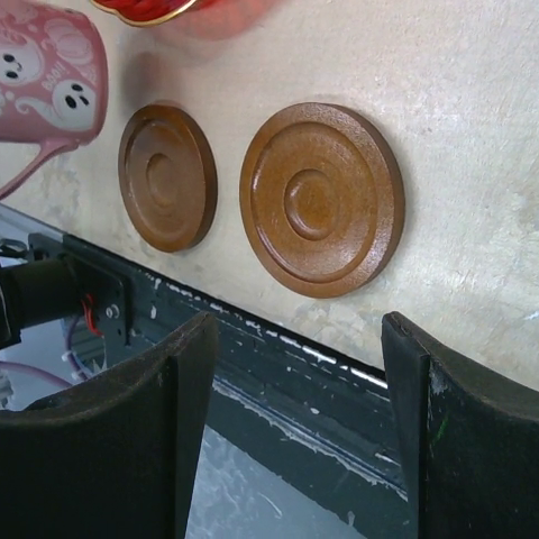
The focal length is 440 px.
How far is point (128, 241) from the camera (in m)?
0.398
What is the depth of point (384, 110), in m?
0.222
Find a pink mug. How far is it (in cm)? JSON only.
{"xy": [21, 70], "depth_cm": 25.2}
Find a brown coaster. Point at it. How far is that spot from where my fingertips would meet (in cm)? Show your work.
Where the fingertips would meet: pixel (299, 322), depth ≈ 15.0 cm
Brown coaster: pixel (321, 182), depth ≈ 24.7 cm
Forward = object depth - fingertip depth = 24.7 - 15.0 = 9.7 cm
Right of the fingertips ≈ 1.2 cm
Down from the fingertips ≈ -6.8 cm
Total distance = sqrt(forward^2 + right^2 + down^2) = sqrt(9.7^2 + 1.2^2 + (-6.8)^2) = 11.9 cm
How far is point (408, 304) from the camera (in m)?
0.238
